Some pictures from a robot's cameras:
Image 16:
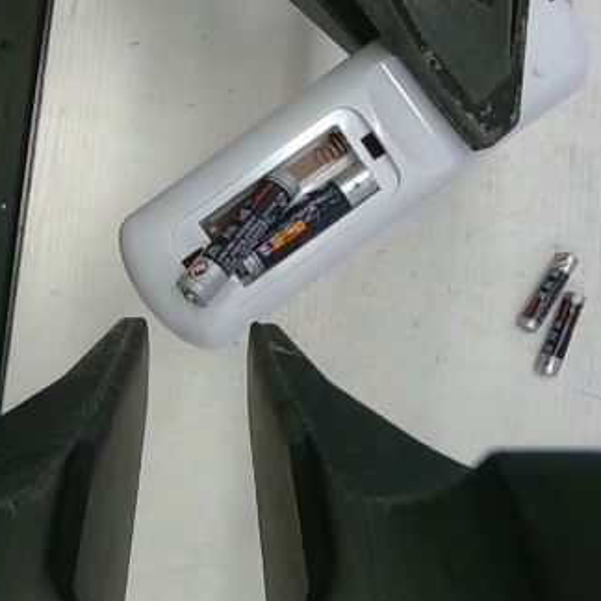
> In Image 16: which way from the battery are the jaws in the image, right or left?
Left
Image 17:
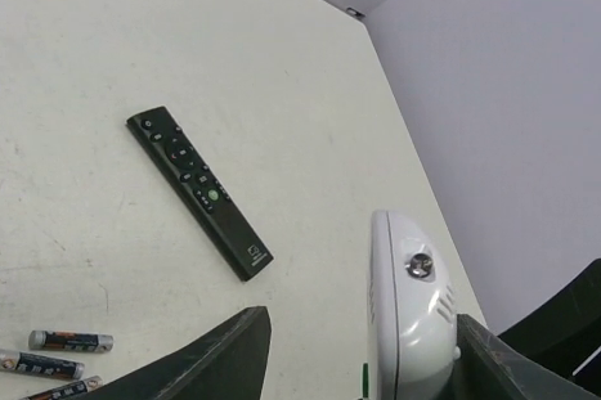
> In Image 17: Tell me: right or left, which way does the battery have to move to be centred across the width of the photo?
Right
